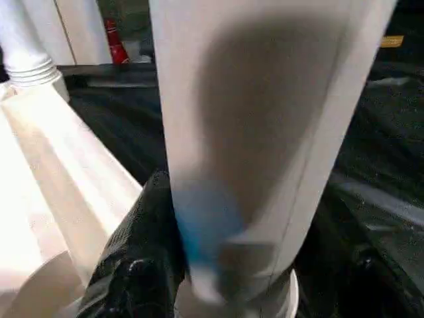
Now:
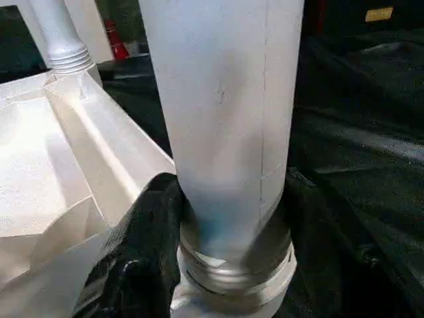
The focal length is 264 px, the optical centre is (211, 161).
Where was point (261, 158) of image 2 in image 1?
moved
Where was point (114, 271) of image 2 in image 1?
on the gripper
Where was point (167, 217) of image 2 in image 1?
on the gripper
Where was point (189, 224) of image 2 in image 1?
on the gripper
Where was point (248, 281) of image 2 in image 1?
out of view
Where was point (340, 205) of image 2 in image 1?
on the gripper
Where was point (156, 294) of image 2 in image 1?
on the gripper
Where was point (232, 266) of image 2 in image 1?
out of view
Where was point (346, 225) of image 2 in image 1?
on the gripper
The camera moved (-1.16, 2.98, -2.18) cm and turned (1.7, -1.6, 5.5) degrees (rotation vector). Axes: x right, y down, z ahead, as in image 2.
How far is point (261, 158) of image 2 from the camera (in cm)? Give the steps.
Same point in image 1: it moved, so can't triangulate
Depth ≈ 6.3 cm
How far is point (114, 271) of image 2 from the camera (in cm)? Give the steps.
Same point in image 1: it moves with the camera, so can't triangulate
Depth ≈ 4.7 cm
